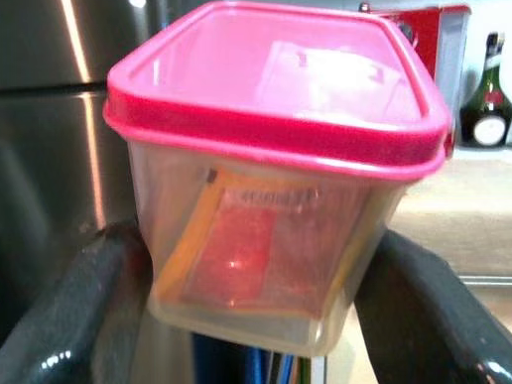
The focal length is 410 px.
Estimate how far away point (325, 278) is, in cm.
8.7
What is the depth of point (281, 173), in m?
0.068
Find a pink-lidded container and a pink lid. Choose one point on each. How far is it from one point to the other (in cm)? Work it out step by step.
Pink-lidded container: at (280, 127), depth: about 6.4 cm
Pink lid: at (214, 100), depth: about 6.7 cm
Gap in the image plane: about 1.1 cm
Depth gap = 6.7 - 6.4 = 0.3 cm
Straight-line distance = sqrt(gap in the image plane^2 + depth gap^2) = sqrt(1.1^2 + 0.3^2) = 1.1 cm
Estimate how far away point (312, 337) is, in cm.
10.0
